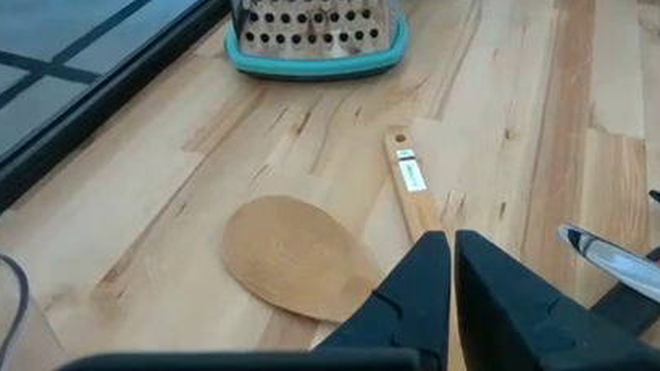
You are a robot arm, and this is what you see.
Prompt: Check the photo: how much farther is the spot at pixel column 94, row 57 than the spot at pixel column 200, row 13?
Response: 162.5 cm

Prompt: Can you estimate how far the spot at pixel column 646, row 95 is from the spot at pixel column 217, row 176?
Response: 35.0 cm

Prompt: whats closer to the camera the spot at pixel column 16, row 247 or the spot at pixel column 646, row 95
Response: the spot at pixel column 16, row 247

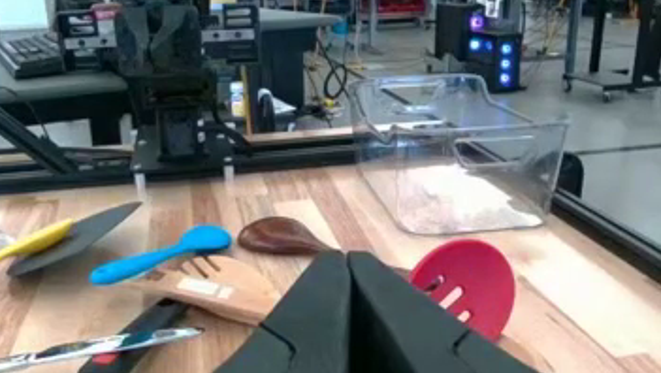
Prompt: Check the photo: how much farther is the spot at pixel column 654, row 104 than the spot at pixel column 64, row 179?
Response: 400.8 cm

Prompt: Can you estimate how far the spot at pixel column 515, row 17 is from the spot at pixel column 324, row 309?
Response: 518.8 cm

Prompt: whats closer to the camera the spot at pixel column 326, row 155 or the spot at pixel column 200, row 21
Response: the spot at pixel column 200, row 21

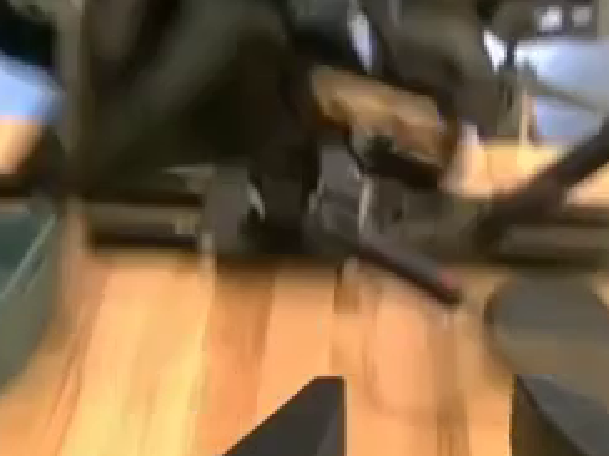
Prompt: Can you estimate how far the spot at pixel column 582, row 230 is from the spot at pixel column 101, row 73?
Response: 48.2 cm

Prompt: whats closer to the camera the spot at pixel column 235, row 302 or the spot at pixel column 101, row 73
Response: the spot at pixel column 101, row 73

